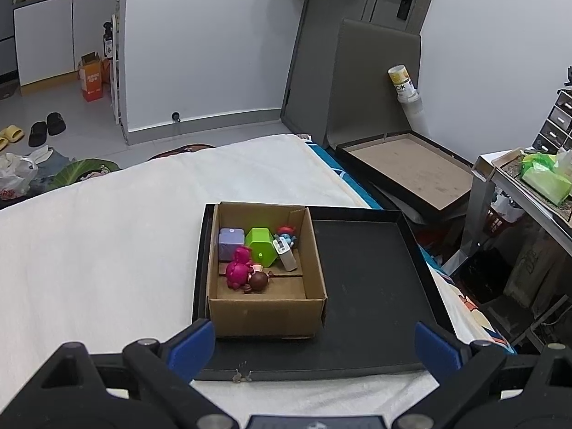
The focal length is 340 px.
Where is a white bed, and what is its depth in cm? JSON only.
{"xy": [66, 248], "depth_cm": 49.6}
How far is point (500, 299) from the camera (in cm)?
92.8
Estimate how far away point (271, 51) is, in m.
1.57
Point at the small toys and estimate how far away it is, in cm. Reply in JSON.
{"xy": [254, 257], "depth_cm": 54.0}
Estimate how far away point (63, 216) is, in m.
0.54
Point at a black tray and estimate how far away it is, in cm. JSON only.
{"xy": [365, 284], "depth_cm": 58.7}
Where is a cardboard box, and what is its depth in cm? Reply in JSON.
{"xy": [269, 321], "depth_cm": 42.6}
